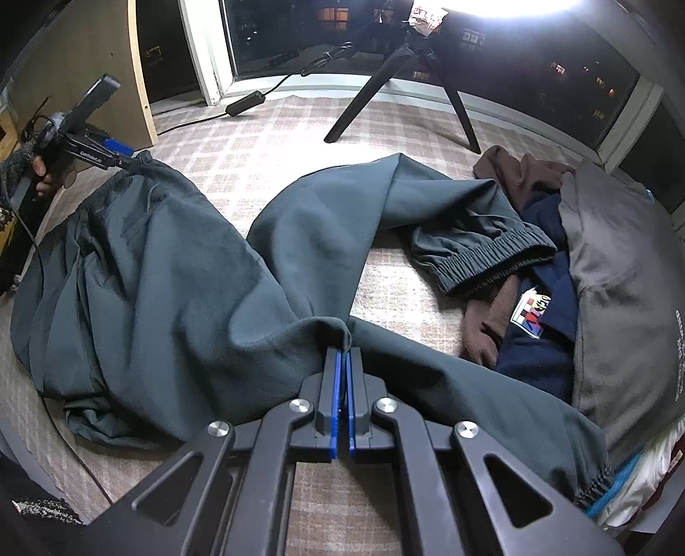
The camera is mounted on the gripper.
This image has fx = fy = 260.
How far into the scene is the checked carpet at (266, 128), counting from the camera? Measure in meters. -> 0.297
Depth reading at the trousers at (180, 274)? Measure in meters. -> 0.151
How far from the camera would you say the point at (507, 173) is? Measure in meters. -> 0.243
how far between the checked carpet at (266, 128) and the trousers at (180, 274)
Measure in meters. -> 0.249
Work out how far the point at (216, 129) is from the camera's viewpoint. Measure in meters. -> 0.303
